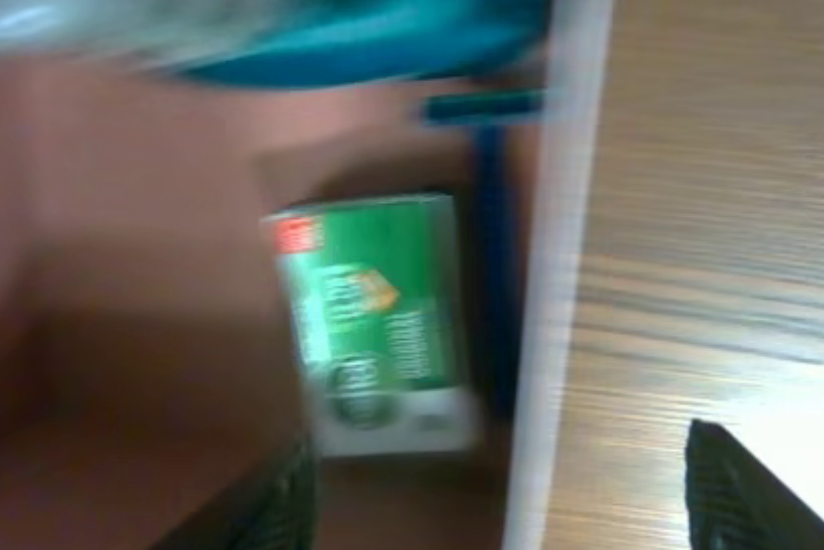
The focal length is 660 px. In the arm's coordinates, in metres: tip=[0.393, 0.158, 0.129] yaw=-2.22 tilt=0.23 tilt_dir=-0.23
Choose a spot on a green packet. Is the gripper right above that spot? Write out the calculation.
Green packet: pixel (365, 248)
Going straight down, the gripper lands at: (516, 245)
Gap right in the image ≈ -0.047 m
Gap up in the image ≈ 0.004 m
Image right, in the arm's axes = (cos(yaw), sin(yaw)) = (cos(-2.22), sin(-2.22)) = (-0.605, -0.797)
Image up, in the arm's axes = (-sin(yaw), cos(yaw)) = (0.797, -0.605)
Move = gap right × image right + gap up × image up = -0.047 × (-0.605, -0.797) + 0.004 × (0.797, -0.605) = (0.032, 0.035) m
Target = tip + move = (0.393, 0.158) + (0.032, 0.035) = (0.425, 0.193) m
Distance to move = √(0.032² + 0.035²) = 0.047 m
Lined up (within 0.02 m)? 0.047 ≥ 0.02, so no
